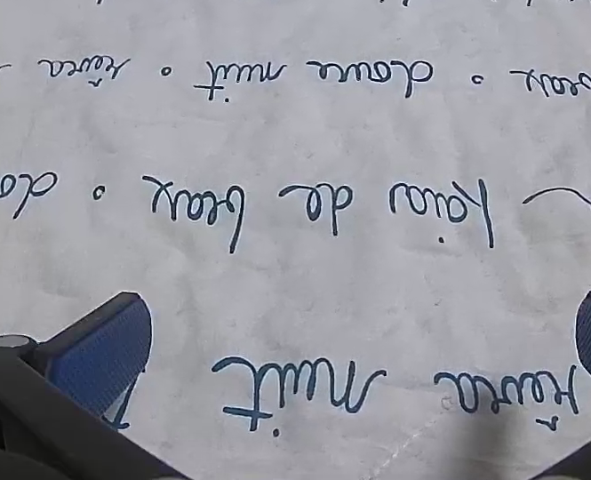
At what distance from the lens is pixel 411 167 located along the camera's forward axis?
23.2 centimetres

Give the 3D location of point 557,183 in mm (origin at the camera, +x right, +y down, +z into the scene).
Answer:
(92, -19, 224)

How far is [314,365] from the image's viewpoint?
0.191m

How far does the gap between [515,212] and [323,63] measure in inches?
4.02

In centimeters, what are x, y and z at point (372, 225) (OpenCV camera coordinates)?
(2.5, -0.5, 21.8)

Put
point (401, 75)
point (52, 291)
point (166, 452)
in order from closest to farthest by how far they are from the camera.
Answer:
point (166, 452), point (52, 291), point (401, 75)

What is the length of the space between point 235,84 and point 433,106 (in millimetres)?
79

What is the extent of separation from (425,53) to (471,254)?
0.333 feet

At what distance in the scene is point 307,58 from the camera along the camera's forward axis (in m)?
0.269

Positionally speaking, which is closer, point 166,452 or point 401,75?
point 166,452

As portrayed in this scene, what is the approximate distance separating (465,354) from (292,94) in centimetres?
12.3

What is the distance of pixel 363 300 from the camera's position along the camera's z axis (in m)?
0.202

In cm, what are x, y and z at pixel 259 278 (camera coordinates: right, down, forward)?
(-1.1, 1.2, 20.9)

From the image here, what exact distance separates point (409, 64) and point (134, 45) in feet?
0.392

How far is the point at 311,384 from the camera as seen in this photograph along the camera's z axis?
18.7cm

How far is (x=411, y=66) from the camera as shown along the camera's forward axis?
26.3cm

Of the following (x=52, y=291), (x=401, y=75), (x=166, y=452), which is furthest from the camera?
(x=401, y=75)

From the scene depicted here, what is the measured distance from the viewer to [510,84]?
0.836 ft

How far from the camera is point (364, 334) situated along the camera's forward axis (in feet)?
0.641

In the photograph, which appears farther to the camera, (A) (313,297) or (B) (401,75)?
(B) (401,75)

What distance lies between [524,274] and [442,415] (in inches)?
2.20

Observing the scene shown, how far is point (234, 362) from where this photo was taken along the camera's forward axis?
0.193 m
